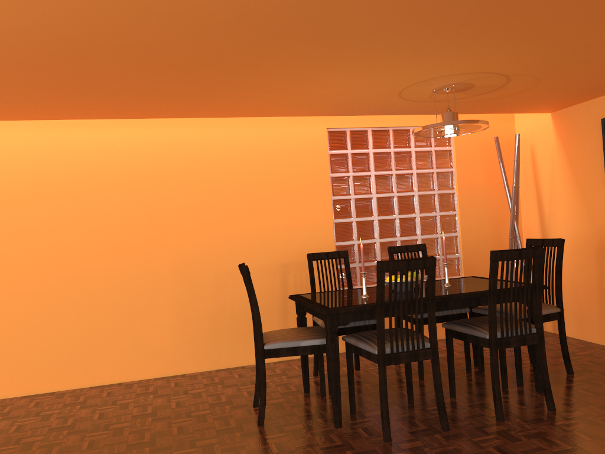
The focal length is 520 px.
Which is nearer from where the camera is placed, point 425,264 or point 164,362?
point 425,264

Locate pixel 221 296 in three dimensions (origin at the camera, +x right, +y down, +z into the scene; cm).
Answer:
(-58, 50, 377)

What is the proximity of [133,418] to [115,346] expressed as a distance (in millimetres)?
835

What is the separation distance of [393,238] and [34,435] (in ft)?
8.93

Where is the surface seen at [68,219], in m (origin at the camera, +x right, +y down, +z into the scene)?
(-1.57, -0.05, 3.52)

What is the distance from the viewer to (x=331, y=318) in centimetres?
250

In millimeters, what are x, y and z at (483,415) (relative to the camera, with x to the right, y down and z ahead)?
(880, 915, 2547)

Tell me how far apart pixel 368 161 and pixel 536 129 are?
4.52 feet

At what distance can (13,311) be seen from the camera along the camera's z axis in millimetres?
3423

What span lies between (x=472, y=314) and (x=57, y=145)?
9.68ft

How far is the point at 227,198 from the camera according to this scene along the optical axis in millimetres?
3794

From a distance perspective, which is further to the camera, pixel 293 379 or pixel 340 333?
pixel 293 379

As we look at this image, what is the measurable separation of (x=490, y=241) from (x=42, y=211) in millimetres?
3404

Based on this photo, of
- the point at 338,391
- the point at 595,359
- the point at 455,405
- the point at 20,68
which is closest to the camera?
the point at 20,68

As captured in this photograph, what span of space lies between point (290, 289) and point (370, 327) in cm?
95

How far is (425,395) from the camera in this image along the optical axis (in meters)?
2.90

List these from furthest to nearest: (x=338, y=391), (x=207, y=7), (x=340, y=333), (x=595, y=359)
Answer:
(x=595, y=359)
(x=340, y=333)
(x=338, y=391)
(x=207, y=7)

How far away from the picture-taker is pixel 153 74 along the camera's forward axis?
2.39 meters

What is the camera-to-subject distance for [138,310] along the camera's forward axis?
143 inches

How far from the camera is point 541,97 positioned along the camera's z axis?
11.3ft

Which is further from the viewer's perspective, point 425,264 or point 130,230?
point 130,230

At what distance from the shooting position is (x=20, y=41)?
190 cm

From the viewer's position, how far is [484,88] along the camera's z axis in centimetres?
310
